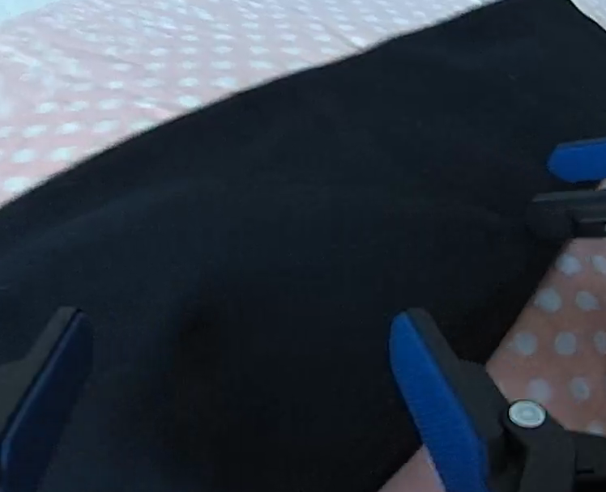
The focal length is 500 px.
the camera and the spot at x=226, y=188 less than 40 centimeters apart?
Yes
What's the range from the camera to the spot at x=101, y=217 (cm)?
Around 16.1 centimeters
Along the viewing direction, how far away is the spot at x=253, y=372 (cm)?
Around 14.1 centimeters
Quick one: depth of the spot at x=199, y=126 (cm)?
Around 19.4 centimeters
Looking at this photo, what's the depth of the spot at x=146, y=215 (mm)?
Around 166 millimeters
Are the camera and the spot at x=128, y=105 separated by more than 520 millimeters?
No
